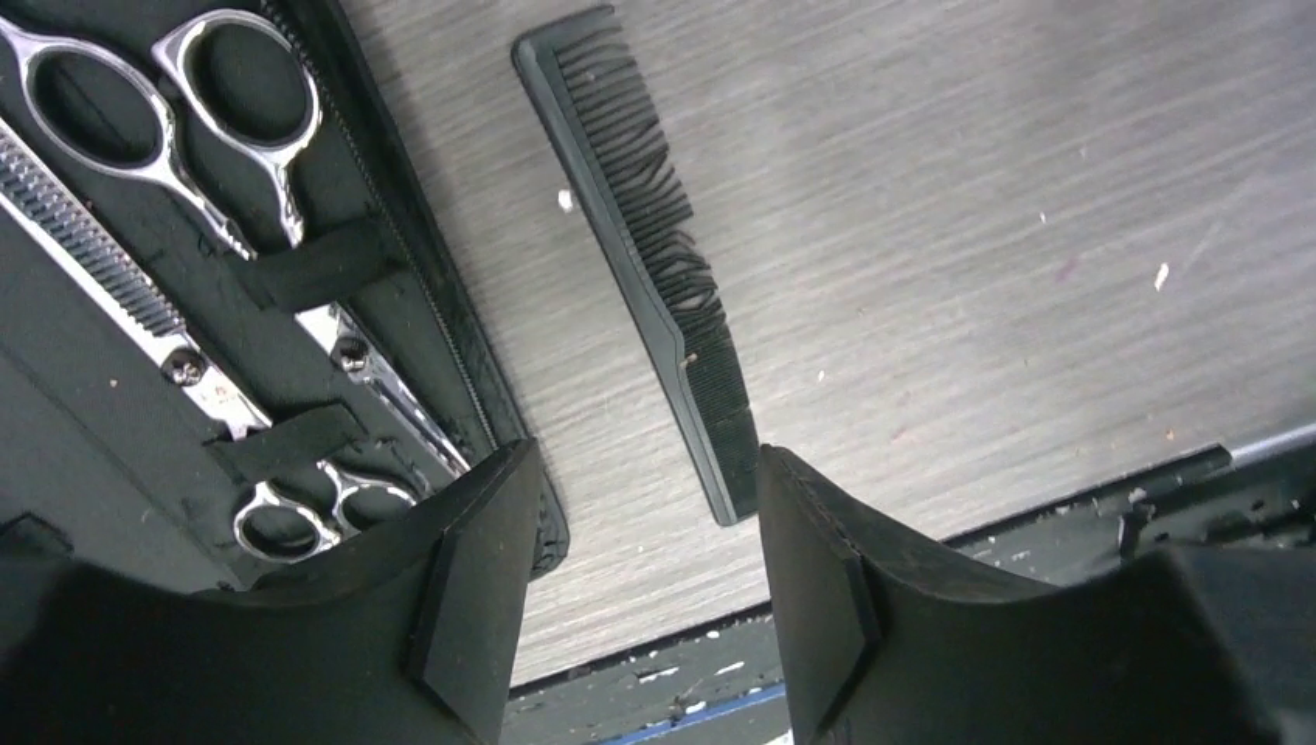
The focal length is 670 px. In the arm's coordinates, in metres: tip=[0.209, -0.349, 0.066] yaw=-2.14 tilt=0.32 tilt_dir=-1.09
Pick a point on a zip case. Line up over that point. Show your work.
Zip case: pixel (124, 469)
Where the gripper would land: (615, 338)
Gap right in the picture ≈ -0.137 m
Gap up in the picture ≈ -0.026 m
Picture right, in the arm's axes = (cos(yaw), sin(yaw)) = (cos(-2.14), sin(-2.14)) = (-0.539, -0.842)
Picture up, in the arm's axes = (-sin(yaw), cos(yaw)) = (0.842, -0.539)
Move = gap right * picture right + gap up * picture up = -0.137 * (-0.539, -0.842) + (-0.026) * (0.842, -0.539) = (0.052, 0.129) m
New position = tip + move = (0.209, -0.349) + (0.052, 0.129) = (0.261, -0.220) m
Distance to move = sqrt(0.052^2 + 0.129^2) = 0.139 m
Lined up before the move (within 0.02 m)? 0.139 >= 0.02, so no
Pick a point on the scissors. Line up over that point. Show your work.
Scissors: pixel (335, 329)
Where the gripper would land: (615, 338)
Gap right in the picture ≈ -0.070 m
Gap up in the picture ≈ 0.016 m
Picture right, in the arm's axes = (cos(yaw), sin(yaw)) = (cos(-2.14), sin(-2.14)) = (-0.539, -0.842)
Picture up, in the arm's axes = (-sin(yaw), cos(yaw)) = (0.842, -0.539)
Move = gap right * picture right + gap up * picture up = -0.070 * (-0.539, -0.842) + 0.016 * (0.842, -0.539) = (0.051, 0.050) m
New position = tip + move = (0.209, -0.349) + (0.051, 0.050) = (0.260, -0.299) m
Distance to move = sqrt(0.051^2 + 0.050^2) = 0.071 m
Lined up before the move (within 0.02 m)? 0.071 >= 0.02, so no
